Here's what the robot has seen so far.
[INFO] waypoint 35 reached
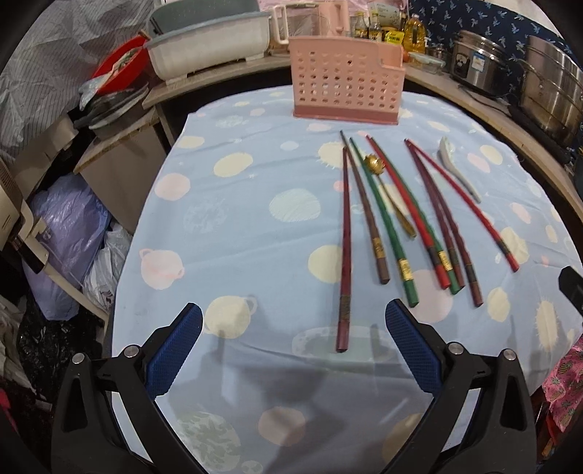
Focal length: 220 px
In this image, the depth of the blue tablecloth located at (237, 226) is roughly 204 mm.
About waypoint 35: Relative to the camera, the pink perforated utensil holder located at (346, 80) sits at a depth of 278 mm.
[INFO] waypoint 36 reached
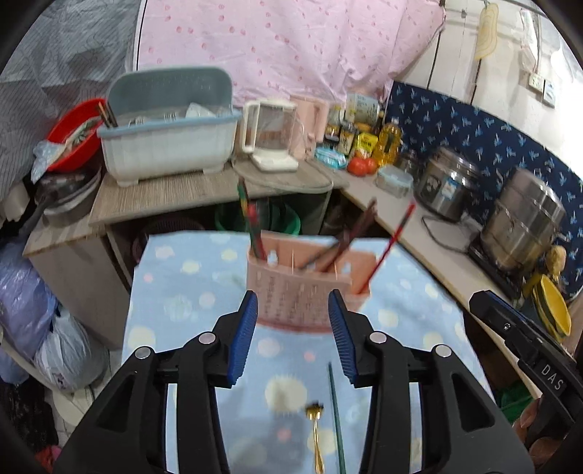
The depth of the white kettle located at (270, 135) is 669 mm.
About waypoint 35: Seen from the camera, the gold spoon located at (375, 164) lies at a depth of 238 mm.
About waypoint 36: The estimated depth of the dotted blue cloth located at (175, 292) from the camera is 363 mm.
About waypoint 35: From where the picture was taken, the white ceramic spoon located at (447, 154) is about 238 mm away.
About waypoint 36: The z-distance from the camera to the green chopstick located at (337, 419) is 242 mm.
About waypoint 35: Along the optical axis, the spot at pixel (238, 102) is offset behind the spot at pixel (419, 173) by 192 mm.
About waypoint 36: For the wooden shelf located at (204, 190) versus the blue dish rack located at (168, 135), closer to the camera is the blue dish rack.
